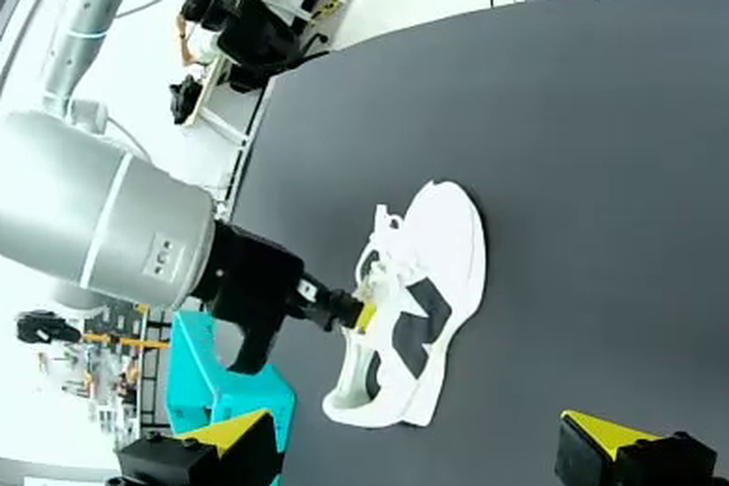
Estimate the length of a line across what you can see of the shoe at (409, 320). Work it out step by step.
True size ≈ 29.2 cm
Endpoints: (383, 426), (443, 182)
Size in the image = √((443 - 383)² + (426 - 182)²) = 251 px
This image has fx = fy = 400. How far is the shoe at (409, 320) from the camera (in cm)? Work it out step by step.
Depth = focal length × true size / size in the image = 400 × 29.2 / 251 = 46.5 cm
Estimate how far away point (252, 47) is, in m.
2.059
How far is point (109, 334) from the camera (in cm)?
224.8
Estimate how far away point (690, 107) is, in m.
0.290
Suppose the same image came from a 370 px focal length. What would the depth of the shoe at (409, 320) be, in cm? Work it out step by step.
Depth = focal length × true size / size in the image = 370 × 29.2 / 251 = 43.0 cm
